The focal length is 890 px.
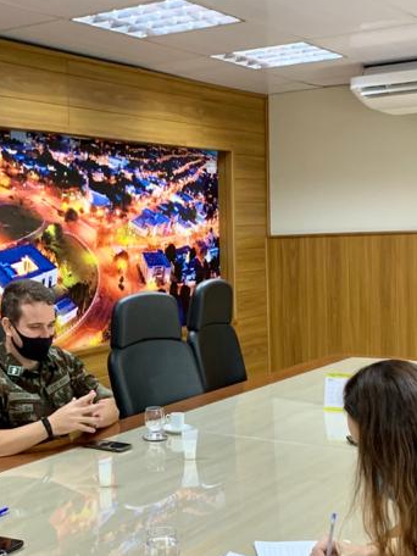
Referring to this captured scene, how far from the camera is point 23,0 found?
166 inches

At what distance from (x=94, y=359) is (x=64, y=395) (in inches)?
96.5

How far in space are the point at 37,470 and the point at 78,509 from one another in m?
0.44

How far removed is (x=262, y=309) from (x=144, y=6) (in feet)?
11.7

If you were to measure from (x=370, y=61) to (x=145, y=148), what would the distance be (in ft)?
5.43

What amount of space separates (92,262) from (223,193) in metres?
1.74

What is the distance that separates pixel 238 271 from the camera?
23.8 feet

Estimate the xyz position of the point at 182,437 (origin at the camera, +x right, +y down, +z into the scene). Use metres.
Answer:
(-0.09, 0.53, 2.98)

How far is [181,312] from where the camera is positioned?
6804 millimetres

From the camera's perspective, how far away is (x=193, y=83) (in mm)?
6569

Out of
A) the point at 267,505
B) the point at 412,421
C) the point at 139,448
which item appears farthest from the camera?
the point at 139,448

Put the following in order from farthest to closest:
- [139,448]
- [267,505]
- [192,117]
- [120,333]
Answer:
[192,117], [120,333], [139,448], [267,505]

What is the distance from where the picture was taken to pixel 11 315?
314 cm

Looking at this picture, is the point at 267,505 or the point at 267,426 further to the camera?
the point at 267,426

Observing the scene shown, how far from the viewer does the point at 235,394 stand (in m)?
3.99

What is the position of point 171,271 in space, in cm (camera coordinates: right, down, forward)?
(-28, -5, 661)

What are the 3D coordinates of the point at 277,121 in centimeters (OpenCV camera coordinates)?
(57, -131, 751)

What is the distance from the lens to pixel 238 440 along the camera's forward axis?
3.10 metres

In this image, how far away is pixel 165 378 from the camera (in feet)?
13.0

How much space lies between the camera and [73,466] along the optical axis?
9.04 feet

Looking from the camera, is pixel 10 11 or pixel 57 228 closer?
pixel 10 11

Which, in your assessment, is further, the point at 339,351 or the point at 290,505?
the point at 339,351

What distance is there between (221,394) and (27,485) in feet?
5.10
